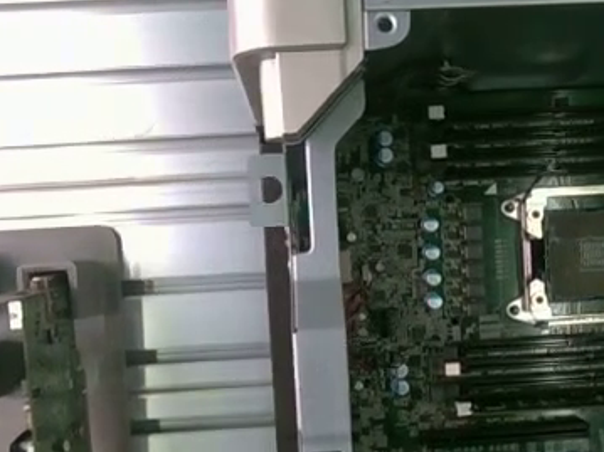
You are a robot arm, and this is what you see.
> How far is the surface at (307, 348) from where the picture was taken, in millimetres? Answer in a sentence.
From where the picture was taken, the surface at (307, 348) is about 207 mm away.
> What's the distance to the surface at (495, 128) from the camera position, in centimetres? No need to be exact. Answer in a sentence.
The surface at (495, 128) sits 36 cm from the camera.
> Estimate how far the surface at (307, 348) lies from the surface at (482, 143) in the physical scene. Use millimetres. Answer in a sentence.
The actual distance between the surface at (482, 143) and the surface at (307, 348) is close to 197 mm.
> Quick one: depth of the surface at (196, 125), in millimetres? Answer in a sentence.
The camera sees the surface at (196, 125) at a depth of 384 mm.
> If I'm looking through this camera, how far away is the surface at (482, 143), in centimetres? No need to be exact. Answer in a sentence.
The camera is separated from the surface at (482, 143) by 36 cm.
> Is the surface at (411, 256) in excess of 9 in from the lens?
Yes.
